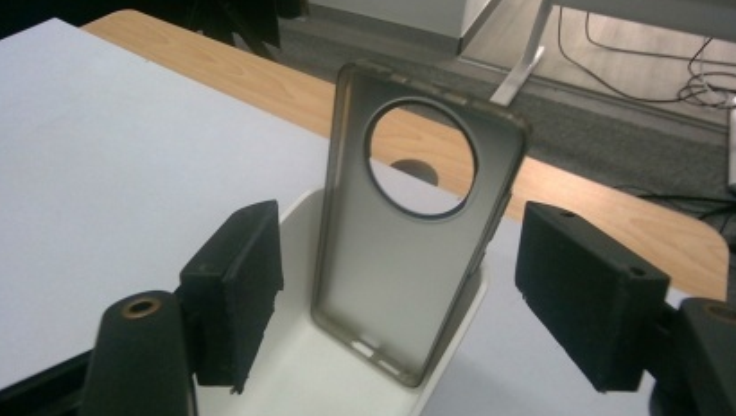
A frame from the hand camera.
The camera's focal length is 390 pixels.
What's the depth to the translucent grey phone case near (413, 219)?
~17.8 centimetres
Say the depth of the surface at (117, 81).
~43.1 centimetres
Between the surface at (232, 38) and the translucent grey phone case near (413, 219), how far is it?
~157.4 centimetres
